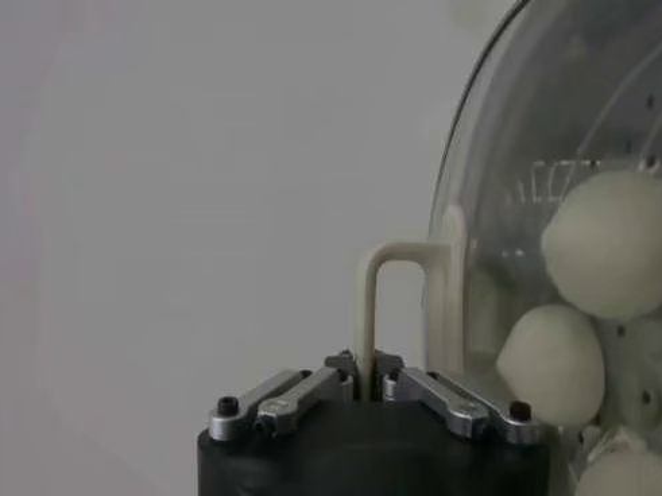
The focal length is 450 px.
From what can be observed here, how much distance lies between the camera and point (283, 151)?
1.621 ft

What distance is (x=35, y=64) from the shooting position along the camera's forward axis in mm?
510

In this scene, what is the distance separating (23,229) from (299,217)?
31.6cm

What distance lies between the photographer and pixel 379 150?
0.495 m

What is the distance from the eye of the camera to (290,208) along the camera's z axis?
0.491 metres

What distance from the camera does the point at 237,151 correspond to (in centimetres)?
49.5

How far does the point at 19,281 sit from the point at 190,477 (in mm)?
294

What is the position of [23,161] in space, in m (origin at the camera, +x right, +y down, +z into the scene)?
(-0.347, -0.098, 0.508)

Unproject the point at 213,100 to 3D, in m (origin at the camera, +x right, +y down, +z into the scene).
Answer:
(-0.131, -0.165, 0.500)

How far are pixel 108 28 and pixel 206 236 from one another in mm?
263

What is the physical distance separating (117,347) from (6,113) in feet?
0.958

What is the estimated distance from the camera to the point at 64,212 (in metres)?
0.511

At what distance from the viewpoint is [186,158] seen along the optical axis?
49.9 centimetres

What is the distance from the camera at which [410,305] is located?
1.629 ft

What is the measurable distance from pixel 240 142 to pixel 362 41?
182 millimetres

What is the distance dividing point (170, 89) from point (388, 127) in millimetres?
249

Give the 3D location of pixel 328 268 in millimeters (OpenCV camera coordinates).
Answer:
(-3, 23, 489)

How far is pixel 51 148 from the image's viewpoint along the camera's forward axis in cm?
50.7
